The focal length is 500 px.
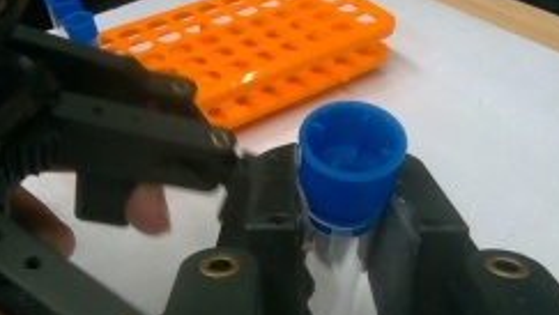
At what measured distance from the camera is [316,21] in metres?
0.38

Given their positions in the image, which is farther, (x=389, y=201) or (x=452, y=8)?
(x=452, y=8)

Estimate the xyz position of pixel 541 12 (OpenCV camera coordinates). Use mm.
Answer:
(269, -149, 509)

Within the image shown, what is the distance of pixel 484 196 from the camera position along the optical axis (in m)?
0.31

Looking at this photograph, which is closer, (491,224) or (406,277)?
(406,277)

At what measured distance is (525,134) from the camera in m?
0.35

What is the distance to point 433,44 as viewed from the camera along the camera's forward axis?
437 mm

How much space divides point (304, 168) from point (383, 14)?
329mm

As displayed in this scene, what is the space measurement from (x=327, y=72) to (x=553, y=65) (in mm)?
188

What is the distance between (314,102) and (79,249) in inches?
7.74

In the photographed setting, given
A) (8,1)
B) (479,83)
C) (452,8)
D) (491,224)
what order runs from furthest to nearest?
(452,8) → (479,83) → (491,224) → (8,1)

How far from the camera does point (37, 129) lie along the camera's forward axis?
128mm

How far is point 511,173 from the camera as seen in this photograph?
12.55 inches

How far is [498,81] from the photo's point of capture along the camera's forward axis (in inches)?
15.45

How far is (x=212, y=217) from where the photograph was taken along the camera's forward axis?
30.6 centimetres

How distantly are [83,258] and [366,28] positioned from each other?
9.86 inches

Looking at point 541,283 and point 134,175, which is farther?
point 134,175

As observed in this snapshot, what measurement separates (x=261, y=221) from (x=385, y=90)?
33.4cm

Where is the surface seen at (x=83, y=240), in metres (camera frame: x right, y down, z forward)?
(-0.117, 0.050, 0.299)

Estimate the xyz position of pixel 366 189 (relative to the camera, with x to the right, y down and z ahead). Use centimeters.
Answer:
(1.4, 0.5, 8.0)

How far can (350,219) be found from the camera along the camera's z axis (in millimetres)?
85

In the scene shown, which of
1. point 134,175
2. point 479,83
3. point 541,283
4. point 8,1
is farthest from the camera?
point 479,83

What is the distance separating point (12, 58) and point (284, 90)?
0.806ft
